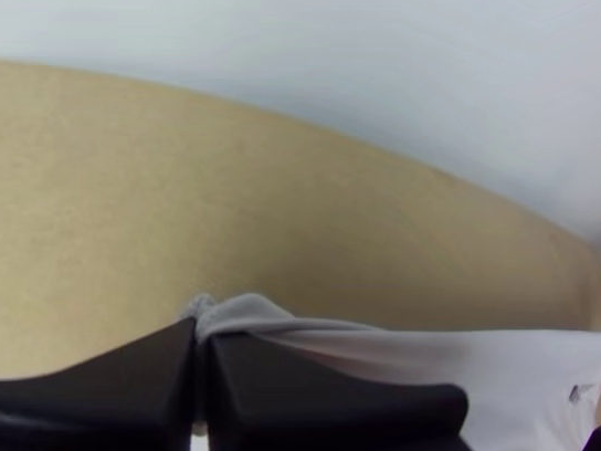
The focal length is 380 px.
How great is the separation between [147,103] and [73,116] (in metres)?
0.07

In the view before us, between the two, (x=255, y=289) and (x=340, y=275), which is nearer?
(x=255, y=289)

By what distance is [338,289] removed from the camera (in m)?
0.30

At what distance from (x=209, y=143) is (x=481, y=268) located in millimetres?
330

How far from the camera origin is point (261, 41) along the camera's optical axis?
336 millimetres

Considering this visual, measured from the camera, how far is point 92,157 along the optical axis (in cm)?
26.2

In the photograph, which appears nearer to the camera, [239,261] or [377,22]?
[239,261]

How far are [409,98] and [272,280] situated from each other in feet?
0.91

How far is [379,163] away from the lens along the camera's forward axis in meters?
0.42

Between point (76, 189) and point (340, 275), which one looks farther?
point (340, 275)

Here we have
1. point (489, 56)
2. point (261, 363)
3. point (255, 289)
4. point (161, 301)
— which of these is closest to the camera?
point (261, 363)

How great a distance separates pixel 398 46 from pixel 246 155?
0.20 metres

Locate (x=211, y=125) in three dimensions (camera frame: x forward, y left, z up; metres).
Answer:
(0.338, 0.079, 0.093)

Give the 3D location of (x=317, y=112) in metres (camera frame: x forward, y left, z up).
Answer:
(0.419, -0.023, 0.126)

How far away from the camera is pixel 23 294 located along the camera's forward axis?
0.609ft

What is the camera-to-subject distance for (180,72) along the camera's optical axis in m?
0.35

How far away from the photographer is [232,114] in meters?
0.36

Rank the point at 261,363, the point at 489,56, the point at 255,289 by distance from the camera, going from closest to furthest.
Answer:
the point at 261,363 → the point at 255,289 → the point at 489,56

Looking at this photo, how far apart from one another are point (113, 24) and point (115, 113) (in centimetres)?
9.0

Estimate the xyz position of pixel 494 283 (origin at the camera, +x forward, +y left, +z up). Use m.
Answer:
(0.410, -0.236, -0.066)

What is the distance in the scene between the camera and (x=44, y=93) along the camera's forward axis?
274 mm

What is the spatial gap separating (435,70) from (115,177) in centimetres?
34.7

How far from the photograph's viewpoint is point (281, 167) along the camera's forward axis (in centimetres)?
34.6
